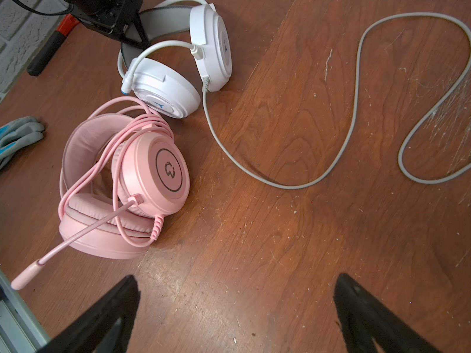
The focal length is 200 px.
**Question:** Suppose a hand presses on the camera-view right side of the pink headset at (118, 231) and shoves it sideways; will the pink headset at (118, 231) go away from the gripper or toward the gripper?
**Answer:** away from the gripper

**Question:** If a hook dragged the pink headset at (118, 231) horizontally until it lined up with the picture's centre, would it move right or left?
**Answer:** right

